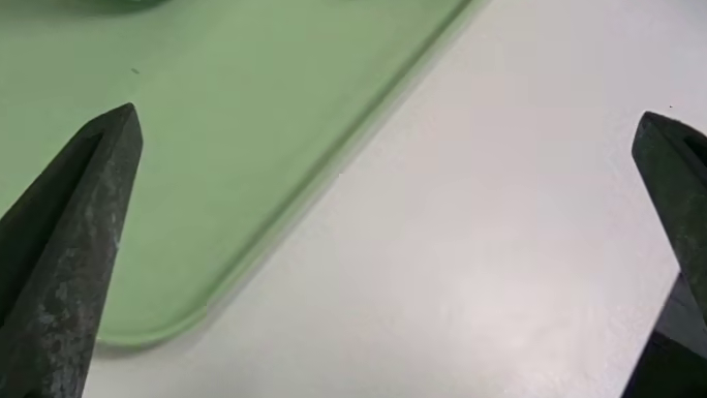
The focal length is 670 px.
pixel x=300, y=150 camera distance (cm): 26.6
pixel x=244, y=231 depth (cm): 24.9
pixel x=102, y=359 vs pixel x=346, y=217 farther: pixel x=346, y=217
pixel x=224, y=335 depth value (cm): 23.5
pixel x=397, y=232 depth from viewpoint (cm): 26.5
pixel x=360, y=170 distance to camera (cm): 27.1
